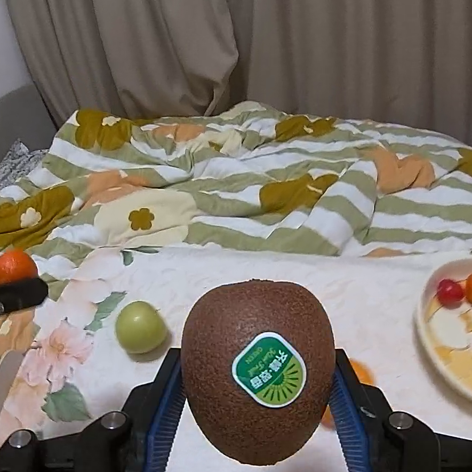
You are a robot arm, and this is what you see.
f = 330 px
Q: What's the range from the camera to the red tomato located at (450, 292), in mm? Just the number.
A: 316
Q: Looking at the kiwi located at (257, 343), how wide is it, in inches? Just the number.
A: 2
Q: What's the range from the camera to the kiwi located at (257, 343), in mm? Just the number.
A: 91
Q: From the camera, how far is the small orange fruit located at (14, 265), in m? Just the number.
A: 0.16
